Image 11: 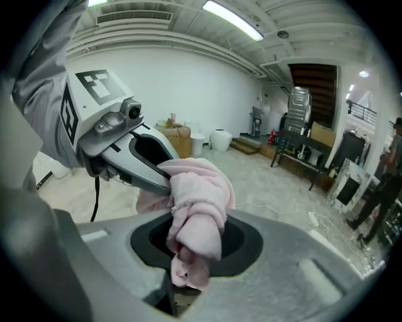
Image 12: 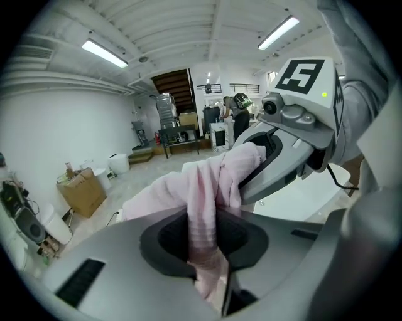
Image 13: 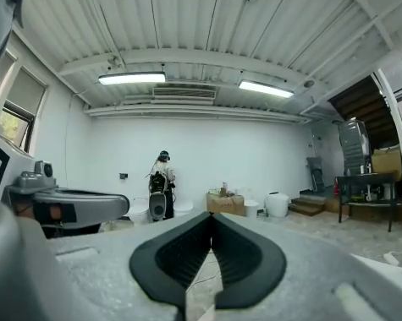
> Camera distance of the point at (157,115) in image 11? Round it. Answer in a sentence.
Its depth is about 191 cm.
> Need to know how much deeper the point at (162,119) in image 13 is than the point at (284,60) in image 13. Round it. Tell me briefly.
Around 151 cm deeper.
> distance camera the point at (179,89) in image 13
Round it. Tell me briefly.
229 cm or so.
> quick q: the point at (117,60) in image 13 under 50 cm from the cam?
nope
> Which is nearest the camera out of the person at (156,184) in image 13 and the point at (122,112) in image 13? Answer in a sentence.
The person at (156,184) in image 13 is in front.
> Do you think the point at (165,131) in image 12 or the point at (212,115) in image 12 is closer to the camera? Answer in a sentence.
The point at (165,131) in image 12 is in front.
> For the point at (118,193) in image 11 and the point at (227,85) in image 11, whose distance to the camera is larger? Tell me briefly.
The point at (227,85) in image 11.
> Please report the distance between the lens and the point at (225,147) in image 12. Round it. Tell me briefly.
Depth: 263 cm.
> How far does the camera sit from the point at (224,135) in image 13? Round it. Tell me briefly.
Roughly 311 cm from the viewpoint.
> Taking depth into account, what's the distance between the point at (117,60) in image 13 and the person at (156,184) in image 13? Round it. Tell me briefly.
Looks like 206 cm.
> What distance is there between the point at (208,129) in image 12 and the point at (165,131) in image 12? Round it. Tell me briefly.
146 cm
